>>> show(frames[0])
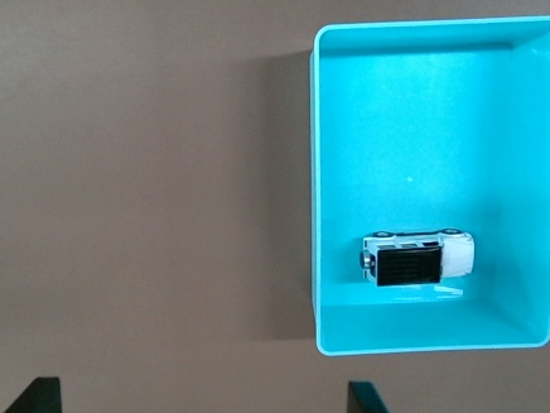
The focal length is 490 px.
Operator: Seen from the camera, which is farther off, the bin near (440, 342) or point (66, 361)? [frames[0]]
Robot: Of the bin near (440, 342) and point (66, 361), the one sitting further away is point (66, 361).
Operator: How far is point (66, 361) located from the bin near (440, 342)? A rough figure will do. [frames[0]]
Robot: Point (66, 361) and the bin near (440, 342) sit about 445 mm from each other.
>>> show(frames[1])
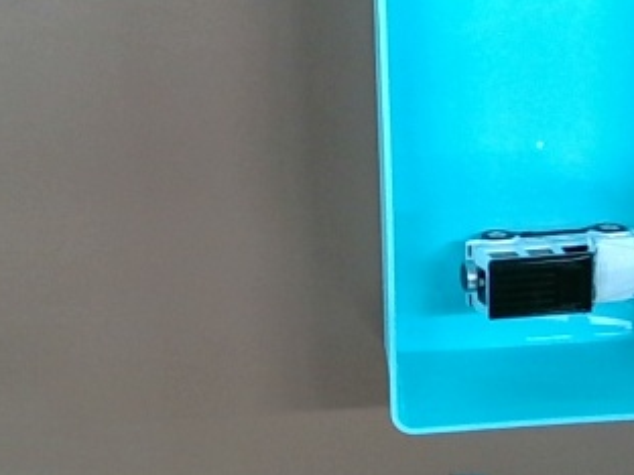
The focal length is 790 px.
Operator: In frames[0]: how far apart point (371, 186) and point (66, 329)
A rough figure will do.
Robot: Between point (371, 186) and point (66, 329), the distance is 409 mm.
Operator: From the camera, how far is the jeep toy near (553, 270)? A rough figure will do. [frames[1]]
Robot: The camera sees the jeep toy near (553, 270) at a depth of 524 mm.
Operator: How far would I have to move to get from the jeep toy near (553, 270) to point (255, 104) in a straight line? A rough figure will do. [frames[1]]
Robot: In the real scene, the jeep toy near (553, 270) and point (255, 104) are separated by 229 mm, point to point.
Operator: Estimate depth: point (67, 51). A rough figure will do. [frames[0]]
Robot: Seen from the camera, point (67, 51) lies at a depth of 519 mm.
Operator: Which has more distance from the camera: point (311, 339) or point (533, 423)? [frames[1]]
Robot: Out of point (533, 423) and point (311, 339), the one further from the camera is point (311, 339).
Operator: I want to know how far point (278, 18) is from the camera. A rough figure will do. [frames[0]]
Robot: The estimated depth of point (278, 18) from the camera is 527 mm.
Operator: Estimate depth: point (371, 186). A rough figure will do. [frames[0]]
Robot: The camera sees point (371, 186) at a depth of 572 mm.
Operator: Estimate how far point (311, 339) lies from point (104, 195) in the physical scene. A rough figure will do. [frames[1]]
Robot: In the real scene, point (104, 195) and point (311, 339) are separated by 185 mm, point to point.
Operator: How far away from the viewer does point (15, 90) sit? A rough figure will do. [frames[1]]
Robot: Judging by eye, point (15, 90) is 531 mm from the camera.
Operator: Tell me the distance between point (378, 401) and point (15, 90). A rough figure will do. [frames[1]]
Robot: distance from point (378, 401) to point (15, 90) is roughly 350 mm
